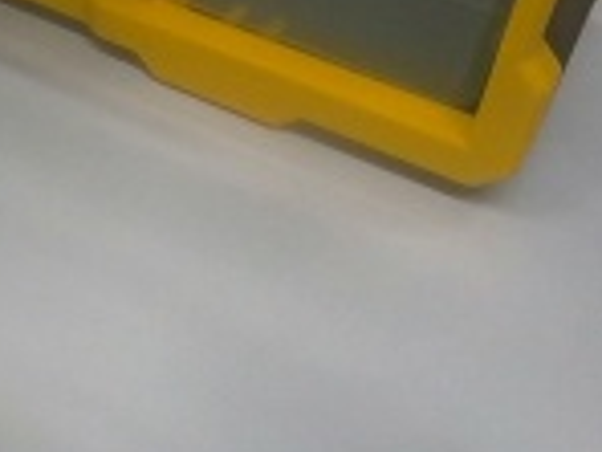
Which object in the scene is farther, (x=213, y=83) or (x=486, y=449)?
(x=213, y=83)

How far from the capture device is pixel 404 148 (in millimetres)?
283

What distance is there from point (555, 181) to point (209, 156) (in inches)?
4.51

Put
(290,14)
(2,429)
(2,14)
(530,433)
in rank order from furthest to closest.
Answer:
(2,14) > (290,14) > (530,433) > (2,429)

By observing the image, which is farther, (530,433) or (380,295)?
(380,295)

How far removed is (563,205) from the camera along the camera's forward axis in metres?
0.297

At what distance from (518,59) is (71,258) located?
13.8cm

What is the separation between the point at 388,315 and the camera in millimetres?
255

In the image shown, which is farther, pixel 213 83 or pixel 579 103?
pixel 579 103

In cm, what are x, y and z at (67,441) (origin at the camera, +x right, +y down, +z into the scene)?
(-5.7, 5.2, 21.3)

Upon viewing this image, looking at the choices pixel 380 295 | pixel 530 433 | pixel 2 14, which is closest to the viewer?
pixel 530 433

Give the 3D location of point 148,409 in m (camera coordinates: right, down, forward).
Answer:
(-0.039, 0.046, 0.223)

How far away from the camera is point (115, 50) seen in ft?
1.052

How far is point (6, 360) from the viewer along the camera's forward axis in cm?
22.5

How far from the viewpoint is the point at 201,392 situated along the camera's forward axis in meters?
0.228

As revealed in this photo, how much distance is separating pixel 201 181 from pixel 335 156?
47 mm

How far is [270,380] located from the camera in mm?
234

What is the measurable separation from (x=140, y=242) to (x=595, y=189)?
152mm

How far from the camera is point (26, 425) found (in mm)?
214

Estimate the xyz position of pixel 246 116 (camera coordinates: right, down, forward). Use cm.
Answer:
(-2.0, -3.8, 30.4)

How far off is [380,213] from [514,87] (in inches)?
2.23

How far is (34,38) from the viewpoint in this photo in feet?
1.048

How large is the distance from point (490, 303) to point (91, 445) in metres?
0.120
